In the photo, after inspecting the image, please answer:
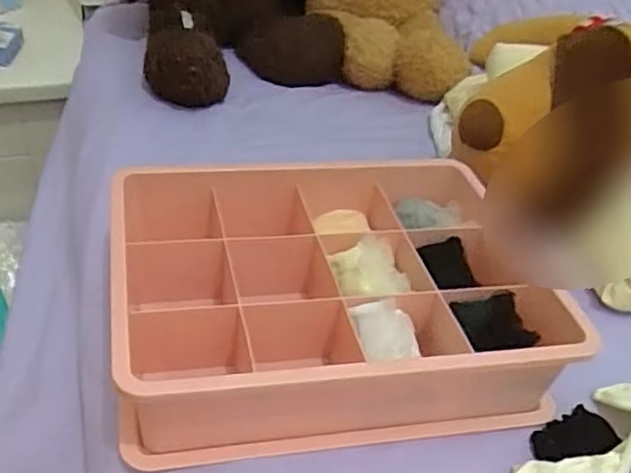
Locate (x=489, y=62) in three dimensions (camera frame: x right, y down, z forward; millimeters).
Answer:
(192, -193, 735)

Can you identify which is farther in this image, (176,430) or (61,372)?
(61,372)

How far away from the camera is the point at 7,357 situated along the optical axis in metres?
0.521

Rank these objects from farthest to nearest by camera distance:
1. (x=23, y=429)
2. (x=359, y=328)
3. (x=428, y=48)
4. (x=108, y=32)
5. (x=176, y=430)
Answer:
1. (x=108, y=32)
2. (x=428, y=48)
3. (x=23, y=429)
4. (x=359, y=328)
5. (x=176, y=430)

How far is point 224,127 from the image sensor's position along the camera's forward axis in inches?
27.92

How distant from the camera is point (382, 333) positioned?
16.45 inches

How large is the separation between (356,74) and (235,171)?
336 millimetres

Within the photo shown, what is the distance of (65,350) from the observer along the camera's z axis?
0.500m

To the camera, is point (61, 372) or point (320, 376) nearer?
point (320, 376)

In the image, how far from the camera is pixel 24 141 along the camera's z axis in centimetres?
82.3

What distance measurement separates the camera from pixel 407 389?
36.9 centimetres

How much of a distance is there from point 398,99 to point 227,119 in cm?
22.0

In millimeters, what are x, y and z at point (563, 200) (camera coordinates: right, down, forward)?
(216, -31, 572)

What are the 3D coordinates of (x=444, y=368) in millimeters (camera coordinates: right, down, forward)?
(74, 76, 363)

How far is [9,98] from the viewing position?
2.602ft

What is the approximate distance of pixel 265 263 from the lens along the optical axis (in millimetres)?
458

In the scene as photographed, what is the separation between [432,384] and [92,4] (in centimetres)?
80.0

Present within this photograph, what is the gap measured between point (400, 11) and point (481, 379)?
2.074 ft

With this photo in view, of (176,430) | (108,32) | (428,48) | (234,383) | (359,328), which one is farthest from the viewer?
(108,32)

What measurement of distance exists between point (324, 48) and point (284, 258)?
39.4 cm

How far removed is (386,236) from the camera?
1.579ft

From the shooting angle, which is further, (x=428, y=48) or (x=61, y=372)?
(x=428, y=48)

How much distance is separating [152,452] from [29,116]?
0.594 meters
